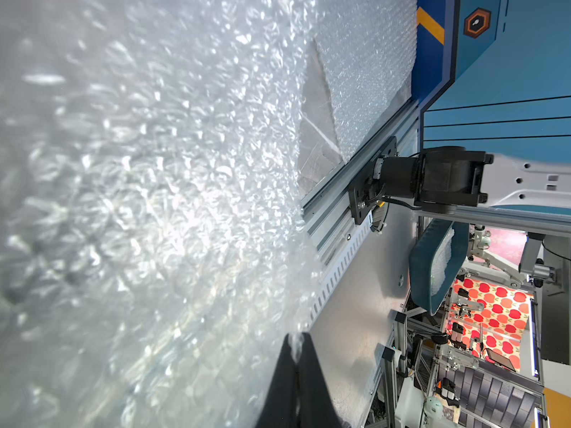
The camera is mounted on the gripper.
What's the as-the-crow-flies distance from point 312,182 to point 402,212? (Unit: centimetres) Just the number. 41.1
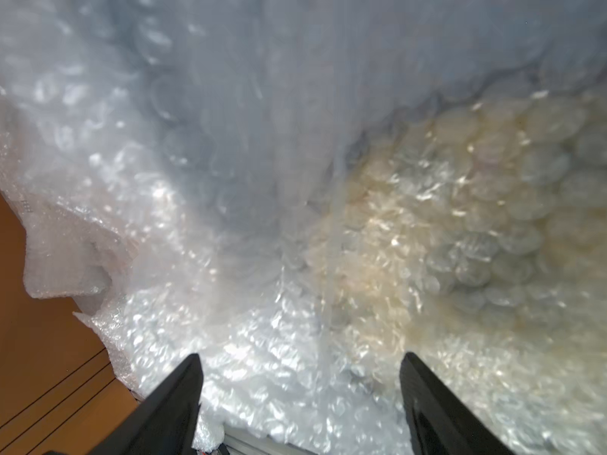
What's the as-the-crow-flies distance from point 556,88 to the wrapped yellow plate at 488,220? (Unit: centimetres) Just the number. 4.0
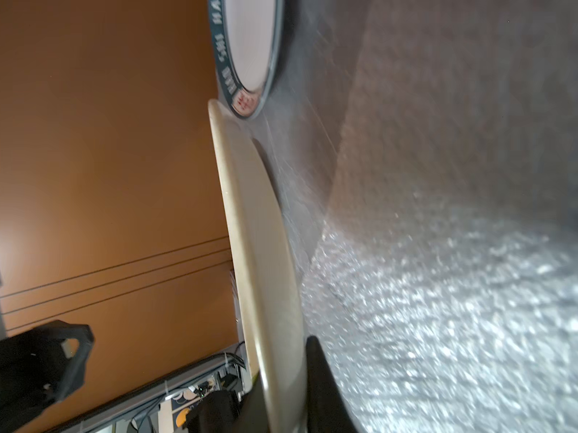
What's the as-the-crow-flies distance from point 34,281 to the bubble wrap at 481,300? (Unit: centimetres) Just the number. 69.3
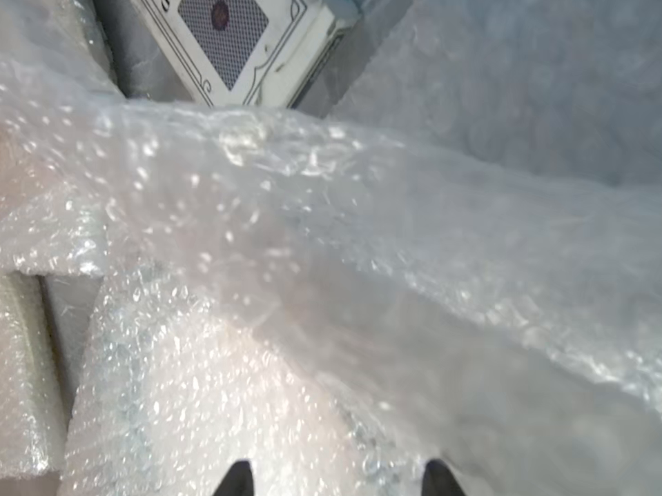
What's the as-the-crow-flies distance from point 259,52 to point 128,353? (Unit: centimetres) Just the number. 19.6
